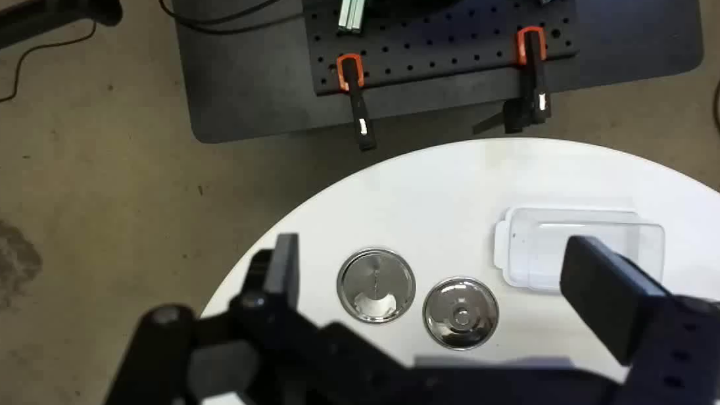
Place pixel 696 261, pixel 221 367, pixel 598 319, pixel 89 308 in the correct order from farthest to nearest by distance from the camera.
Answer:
pixel 89 308
pixel 696 261
pixel 598 319
pixel 221 367

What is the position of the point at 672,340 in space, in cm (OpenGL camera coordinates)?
(6.2, -2.8, -9.9)

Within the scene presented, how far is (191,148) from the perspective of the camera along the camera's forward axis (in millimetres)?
1512

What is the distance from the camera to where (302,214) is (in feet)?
2.051

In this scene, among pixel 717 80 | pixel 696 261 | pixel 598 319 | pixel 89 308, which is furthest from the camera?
pixel 89 308

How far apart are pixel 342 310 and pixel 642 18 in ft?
1.698

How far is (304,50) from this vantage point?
2.031 ft

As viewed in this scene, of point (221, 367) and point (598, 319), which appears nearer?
point (221, 367)

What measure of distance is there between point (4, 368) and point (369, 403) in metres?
2.011

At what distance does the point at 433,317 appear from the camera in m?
0.626

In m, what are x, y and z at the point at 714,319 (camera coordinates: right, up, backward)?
(0.082, -0.027, -0.115)

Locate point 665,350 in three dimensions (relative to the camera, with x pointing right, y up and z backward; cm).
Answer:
(5.9, -2.9, -9.6)

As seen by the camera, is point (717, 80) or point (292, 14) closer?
point (292, 14)

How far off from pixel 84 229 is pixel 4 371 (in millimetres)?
580

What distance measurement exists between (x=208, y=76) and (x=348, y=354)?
0.605m

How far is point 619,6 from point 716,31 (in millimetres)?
1078

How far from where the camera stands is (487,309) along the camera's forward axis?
2.036ft

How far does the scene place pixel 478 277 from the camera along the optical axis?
2.033 feet

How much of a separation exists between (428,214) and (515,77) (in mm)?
203

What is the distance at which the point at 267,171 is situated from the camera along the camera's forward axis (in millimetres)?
1507

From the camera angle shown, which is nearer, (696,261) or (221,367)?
(221,367)

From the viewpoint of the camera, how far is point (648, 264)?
0.604 m

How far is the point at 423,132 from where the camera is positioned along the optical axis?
1.425 m
